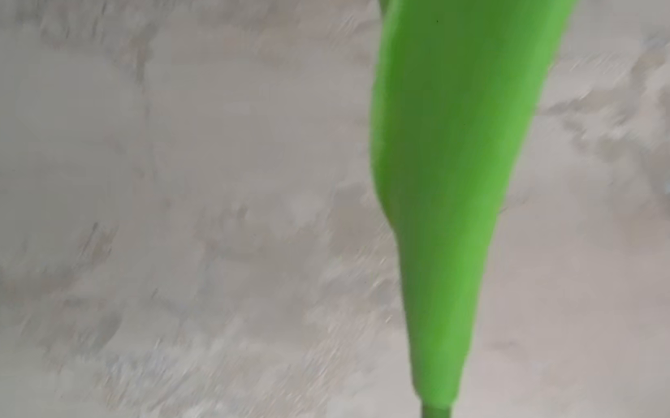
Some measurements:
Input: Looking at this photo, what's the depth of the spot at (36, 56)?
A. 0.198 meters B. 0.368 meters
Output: B
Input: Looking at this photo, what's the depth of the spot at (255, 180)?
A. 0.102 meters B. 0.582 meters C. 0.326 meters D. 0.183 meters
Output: C
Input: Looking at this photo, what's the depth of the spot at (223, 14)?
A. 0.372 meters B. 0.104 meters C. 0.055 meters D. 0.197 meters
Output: A
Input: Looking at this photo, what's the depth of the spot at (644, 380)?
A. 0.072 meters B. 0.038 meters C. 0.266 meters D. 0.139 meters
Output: C
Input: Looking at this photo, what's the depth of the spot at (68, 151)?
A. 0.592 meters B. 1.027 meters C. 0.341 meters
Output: C
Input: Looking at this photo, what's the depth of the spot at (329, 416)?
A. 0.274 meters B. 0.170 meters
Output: A
